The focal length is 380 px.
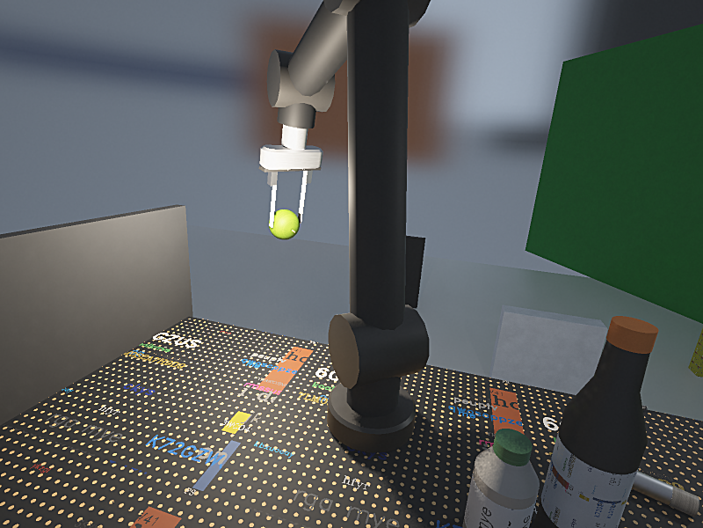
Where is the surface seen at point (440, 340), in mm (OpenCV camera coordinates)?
(643, 548, 2724)

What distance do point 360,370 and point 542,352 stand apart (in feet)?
6.541

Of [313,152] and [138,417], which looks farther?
[313,152]

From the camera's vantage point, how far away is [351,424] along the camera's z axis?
1.476 ft

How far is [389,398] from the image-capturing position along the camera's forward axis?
0.462 metres

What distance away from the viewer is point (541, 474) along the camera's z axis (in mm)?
438

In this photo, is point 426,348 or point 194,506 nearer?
point 194,506

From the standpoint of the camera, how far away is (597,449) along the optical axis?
29.9 centimetres

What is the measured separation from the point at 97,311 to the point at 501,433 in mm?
571

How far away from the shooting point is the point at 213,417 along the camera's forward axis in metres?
0.496

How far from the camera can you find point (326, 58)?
1.709 ft

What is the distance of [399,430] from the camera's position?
0.451 meters

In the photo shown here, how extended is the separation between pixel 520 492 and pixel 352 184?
33.1cm

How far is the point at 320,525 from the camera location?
363 mm

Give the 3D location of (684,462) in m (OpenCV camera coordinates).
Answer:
(0.415, 0.247, 0.470)

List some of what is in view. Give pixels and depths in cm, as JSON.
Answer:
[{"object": "bottle", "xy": [503, 484], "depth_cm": 31.8}, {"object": "battery", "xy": [666, 494], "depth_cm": 40.3}]

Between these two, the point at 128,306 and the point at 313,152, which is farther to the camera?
the point at 313,152

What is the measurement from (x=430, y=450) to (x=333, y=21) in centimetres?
53.4
